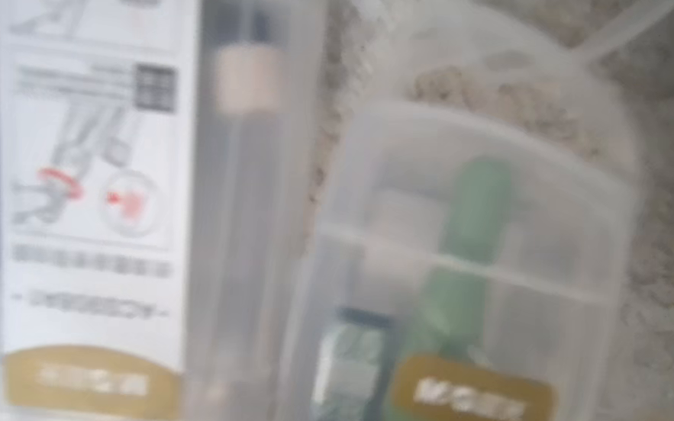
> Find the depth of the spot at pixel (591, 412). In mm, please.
Around 87 millimetres.
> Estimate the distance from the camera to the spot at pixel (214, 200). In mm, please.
Around 75 millimetres.
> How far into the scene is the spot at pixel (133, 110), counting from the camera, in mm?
Around 69 millimetres.
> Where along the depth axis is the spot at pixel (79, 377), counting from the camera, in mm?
Around 71 millimetres.
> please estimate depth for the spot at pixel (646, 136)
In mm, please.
Around 82 millimetres.
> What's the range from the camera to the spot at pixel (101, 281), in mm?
Around 69 millimetres.
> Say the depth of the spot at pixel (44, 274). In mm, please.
Around 69 millimetres.
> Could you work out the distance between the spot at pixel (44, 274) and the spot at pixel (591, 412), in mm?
Around 91 millimetres.
